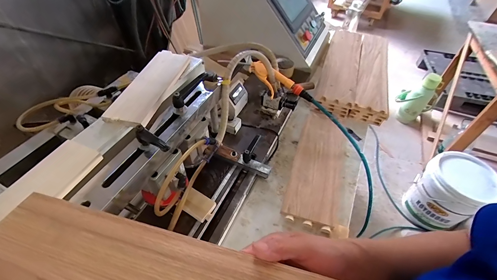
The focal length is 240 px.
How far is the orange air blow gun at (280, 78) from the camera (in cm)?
65.8
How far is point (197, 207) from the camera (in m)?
0.533
